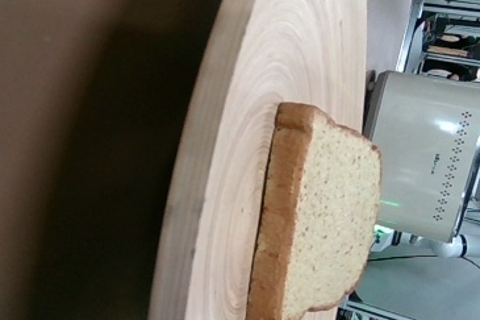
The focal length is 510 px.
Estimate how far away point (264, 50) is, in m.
0.19
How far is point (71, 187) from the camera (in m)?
0.14
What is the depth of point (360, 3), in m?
0.28
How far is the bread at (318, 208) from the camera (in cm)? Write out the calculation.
Physical size ≈ 9.3 cm
Edge pixels: (303, 314), (332, 122)
Size in the image = √((332 - 303)² + (314 - 122)²) = 194 px
Distance from the camera = focal length · physical size / size in the image = 510 · 9.3 / 194 = 24.4 cm
